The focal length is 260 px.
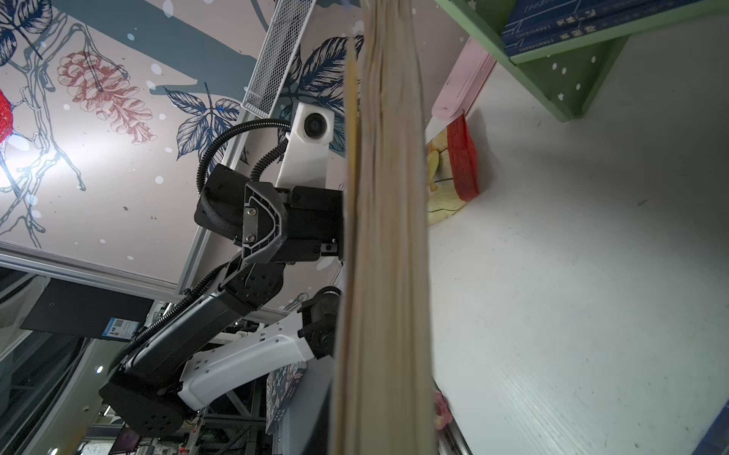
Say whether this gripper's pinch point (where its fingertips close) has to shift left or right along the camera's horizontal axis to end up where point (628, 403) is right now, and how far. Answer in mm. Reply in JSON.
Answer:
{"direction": "right", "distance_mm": 201}

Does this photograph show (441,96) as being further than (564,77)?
Yes

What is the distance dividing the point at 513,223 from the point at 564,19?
200mm

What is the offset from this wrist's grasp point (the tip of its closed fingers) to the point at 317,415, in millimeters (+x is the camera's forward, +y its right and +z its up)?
(483, -102, -355)

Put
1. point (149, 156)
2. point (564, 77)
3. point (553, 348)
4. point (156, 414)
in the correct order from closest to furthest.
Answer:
point (553, 348) < point (564, 77) < point (156, 414) < point (149, 156)

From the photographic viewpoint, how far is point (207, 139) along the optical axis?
0.565 meters

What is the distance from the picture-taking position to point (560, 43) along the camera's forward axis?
0.200 metres

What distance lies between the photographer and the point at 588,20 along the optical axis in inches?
6.86

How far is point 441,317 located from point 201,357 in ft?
1.205

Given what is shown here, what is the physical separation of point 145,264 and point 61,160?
9.99 inches

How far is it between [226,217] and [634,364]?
395 mm

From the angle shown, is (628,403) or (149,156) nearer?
(628,403)

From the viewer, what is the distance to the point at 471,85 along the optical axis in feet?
1.515

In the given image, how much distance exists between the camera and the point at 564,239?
0.268m

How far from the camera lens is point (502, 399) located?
0.268 meters

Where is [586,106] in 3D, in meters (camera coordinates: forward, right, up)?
(0.291, 0.253, 0.125)

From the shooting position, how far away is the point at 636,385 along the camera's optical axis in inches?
7.57

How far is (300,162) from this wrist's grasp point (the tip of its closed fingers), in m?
0.205

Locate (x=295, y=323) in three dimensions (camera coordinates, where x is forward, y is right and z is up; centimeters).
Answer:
(40.9, -10.8, -15.0)

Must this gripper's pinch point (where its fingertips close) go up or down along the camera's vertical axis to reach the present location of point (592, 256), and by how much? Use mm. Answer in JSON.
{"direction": "up", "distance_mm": 21}

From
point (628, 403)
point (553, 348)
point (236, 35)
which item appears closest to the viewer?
point (628, 403)

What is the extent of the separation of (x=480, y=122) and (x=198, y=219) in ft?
1.473

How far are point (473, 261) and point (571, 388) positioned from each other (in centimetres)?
16.2

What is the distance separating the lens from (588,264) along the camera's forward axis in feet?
0.797

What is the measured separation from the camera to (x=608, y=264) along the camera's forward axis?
23.0 cm

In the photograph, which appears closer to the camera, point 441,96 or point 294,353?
point 294,353

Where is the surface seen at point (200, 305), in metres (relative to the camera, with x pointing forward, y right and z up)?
(0.324, -0.205, -0.097)
